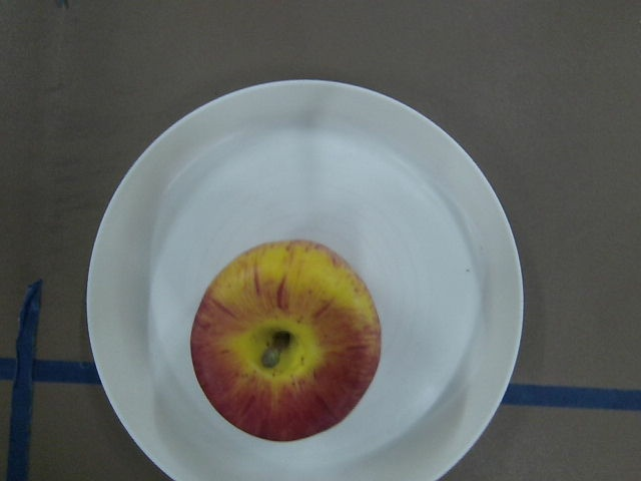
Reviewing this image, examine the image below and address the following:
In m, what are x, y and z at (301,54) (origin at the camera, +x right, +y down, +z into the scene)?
(-0.009, -0.090, 0.221)

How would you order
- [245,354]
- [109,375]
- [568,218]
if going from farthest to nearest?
[568,218] → [109,375] → [245,354]

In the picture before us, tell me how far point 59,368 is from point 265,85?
15.7cm

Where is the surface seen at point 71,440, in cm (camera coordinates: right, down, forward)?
(-11.3, 9.0, 21.1)

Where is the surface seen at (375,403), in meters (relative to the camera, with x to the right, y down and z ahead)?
(0.024, 0.071, 0.206)

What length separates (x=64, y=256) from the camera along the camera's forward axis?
8.42 inches

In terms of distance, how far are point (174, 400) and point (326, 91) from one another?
0.151m

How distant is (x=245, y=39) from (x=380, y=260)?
122 mm

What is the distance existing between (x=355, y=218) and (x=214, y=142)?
72 mm

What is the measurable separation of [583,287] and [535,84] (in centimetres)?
9.9

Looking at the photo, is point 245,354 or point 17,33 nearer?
point 245,354

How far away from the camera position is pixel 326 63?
0.726 feet

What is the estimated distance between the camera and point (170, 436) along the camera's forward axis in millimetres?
202

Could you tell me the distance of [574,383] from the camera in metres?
0.217

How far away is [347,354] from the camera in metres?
0.161

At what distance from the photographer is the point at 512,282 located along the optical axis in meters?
0.204

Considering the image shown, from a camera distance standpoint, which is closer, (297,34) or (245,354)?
(245,354)

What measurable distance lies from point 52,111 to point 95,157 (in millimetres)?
30

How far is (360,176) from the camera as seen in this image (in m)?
0.213

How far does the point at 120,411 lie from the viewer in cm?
19.7

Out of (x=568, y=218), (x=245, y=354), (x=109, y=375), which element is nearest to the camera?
(x=245, y=354)

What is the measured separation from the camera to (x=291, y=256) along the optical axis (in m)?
0.161

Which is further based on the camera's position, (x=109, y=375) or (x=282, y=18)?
(x=282, y=18)
